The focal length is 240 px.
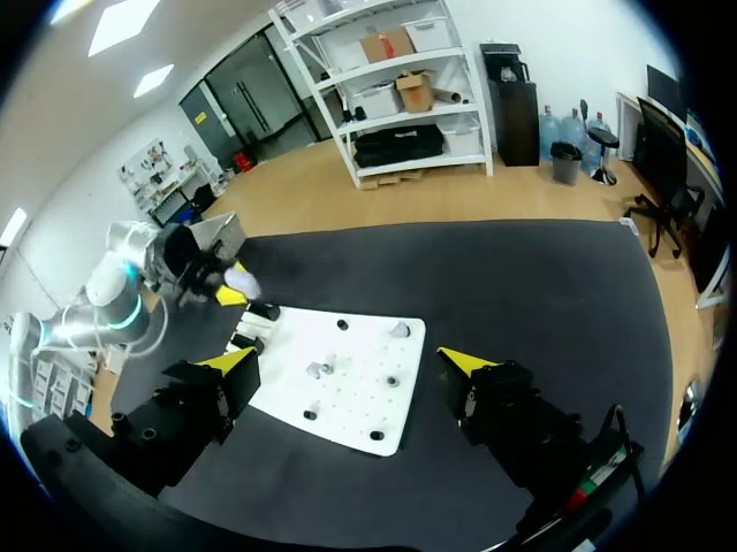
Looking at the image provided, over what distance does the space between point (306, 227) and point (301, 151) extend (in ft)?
7.711

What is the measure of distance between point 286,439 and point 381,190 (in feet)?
6.334

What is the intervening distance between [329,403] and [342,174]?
8.036 feet

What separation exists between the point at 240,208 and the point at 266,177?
763 millimetres

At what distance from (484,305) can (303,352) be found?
23.2 cm

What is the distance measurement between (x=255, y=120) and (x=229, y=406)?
450.8 cm

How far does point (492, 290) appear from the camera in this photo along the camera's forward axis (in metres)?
0.264

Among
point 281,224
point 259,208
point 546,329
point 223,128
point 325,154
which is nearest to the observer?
point 546,329

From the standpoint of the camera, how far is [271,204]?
2.586 metres

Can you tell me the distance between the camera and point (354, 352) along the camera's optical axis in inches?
10.85

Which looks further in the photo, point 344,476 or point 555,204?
point 555,204

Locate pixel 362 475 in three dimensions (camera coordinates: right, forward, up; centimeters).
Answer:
(0.8, 17.9, -20.9)

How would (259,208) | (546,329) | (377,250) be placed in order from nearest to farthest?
(546,329)
(377,250)
(259,208)

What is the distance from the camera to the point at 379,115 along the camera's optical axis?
1514 mm

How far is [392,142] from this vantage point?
69.34 inches

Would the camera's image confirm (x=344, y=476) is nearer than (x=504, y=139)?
Yes

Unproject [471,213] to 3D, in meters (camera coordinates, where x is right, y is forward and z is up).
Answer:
(0.745, 1.403, 0.350)

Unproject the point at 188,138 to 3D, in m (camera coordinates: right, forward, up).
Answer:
(-3.046, 3.227, 2.382)

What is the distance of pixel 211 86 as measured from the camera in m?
2.735

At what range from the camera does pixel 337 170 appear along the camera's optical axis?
250.9cm

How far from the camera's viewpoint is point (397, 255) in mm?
360

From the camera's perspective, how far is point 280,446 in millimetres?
224

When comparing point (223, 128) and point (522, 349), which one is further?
point (223, 128)
